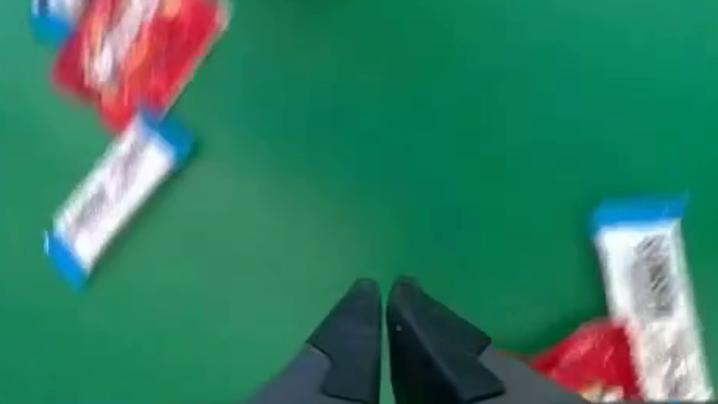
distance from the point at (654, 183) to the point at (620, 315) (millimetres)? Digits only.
57
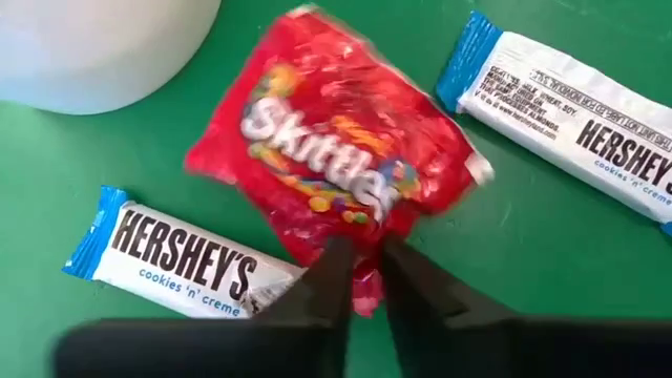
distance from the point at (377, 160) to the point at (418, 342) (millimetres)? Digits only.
53
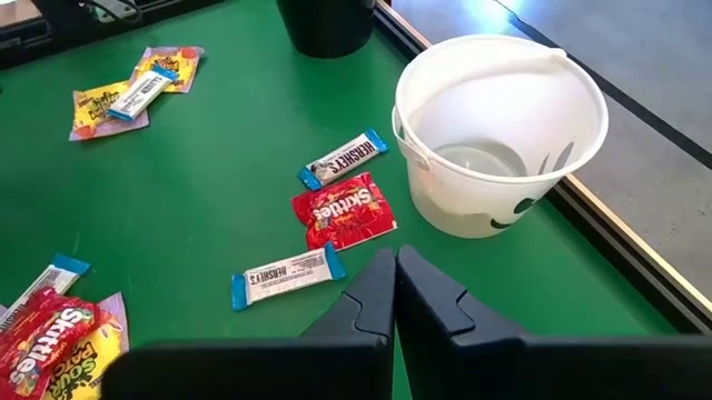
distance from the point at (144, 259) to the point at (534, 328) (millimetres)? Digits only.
339
